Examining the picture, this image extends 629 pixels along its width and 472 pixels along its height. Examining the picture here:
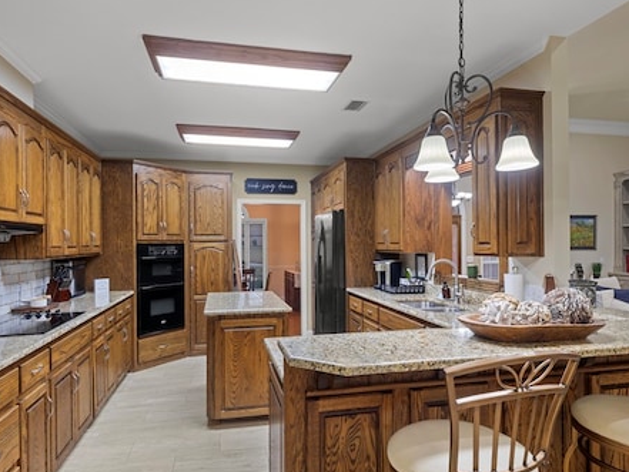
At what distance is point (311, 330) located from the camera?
21.1 feet

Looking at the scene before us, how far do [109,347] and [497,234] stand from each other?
11.0 feet

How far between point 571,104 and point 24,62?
17.2 ft

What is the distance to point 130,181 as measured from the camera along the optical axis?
15.7 ft

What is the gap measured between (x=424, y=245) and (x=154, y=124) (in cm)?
312

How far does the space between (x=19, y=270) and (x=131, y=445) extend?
1.75 m

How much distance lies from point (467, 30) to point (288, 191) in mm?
4099

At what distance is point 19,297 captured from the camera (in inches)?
136

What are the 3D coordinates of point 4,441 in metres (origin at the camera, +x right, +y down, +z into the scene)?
(-1.45, 0.96, 1.95)

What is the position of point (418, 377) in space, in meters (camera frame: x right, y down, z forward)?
(0.41, 0.56, 1.64)

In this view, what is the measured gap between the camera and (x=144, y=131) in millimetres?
4747

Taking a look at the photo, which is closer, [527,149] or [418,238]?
[527,149]

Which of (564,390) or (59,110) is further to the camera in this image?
(59,110)

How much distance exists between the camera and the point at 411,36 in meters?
2.66

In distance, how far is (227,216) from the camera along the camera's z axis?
5.57 meters

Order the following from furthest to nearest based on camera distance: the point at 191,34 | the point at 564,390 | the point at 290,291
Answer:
the point at 290,291 → the point at 191,34 → the point at 564,390

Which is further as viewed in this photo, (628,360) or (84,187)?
(84,187)

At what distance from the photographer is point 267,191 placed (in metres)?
6.31

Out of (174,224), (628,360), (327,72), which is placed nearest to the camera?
(628,360)

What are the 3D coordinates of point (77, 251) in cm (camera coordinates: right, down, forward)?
(-221, 15, 389)

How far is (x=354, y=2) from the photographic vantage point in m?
2.27

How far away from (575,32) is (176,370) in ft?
15.7

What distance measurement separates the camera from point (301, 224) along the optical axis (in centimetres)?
656
